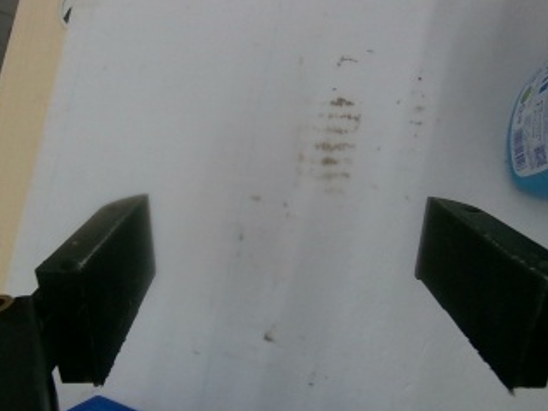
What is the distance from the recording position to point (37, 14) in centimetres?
37.6

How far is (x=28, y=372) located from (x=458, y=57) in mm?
300

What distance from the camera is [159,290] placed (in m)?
0.292

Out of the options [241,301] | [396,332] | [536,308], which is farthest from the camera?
[241,301]

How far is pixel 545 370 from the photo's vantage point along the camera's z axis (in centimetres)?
7.3

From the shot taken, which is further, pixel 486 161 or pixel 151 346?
pixel 151 346

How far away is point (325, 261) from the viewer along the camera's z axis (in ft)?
0.884

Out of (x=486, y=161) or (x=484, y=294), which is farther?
(x=486, y=161)

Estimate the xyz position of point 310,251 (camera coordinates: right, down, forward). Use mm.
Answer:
(26, 33, 272)

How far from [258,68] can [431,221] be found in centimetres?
23.3

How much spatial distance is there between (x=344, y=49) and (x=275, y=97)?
0.062 meters

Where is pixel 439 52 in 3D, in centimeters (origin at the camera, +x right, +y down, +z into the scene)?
(11.7, -10.8, 27.2)

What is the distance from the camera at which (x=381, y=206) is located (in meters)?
0.267

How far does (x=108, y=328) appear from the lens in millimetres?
76

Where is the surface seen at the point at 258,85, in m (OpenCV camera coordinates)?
(-0.013, -0.095, 0.296)

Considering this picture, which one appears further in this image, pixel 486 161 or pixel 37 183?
pixel 37 183

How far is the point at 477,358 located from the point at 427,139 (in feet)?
0.480

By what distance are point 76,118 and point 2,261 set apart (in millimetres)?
160

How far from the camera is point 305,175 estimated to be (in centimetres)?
28.0

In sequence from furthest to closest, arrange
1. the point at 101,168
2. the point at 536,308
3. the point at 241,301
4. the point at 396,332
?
1. the point at 101,168
2. the point at 241,301
3. the point at 396,332
4. the point at 536,308

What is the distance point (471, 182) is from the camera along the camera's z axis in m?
0.258

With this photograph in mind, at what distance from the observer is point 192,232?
0.959ft

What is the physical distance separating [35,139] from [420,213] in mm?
354
